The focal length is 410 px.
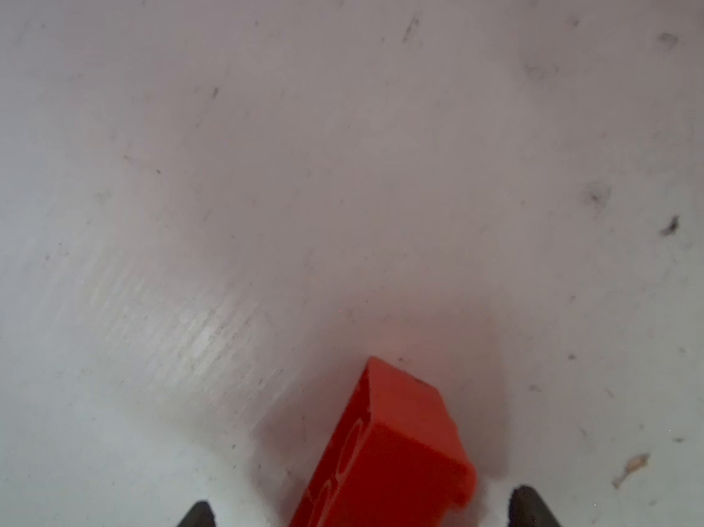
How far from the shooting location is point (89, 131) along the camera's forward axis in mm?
96

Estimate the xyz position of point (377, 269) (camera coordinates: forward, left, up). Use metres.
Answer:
(0.100, -0.006, -0.002)

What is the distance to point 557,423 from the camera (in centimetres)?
10.4

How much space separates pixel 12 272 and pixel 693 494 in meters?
0.179

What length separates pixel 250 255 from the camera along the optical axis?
9.9cm

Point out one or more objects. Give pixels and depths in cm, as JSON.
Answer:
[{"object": "red lego", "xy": [396, 430], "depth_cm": 7.3}]

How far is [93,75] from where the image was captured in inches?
3.72

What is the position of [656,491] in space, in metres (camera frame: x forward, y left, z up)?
(0.105, -0.076, -0.054)

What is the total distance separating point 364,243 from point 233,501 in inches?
2.95

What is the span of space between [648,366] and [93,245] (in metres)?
0.136

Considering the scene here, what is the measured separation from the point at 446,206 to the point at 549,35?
39 millimetres

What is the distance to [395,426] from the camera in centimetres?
7.4

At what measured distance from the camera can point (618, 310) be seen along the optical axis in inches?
3.94

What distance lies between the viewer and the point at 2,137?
0.315 ft

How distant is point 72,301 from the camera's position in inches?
3.96
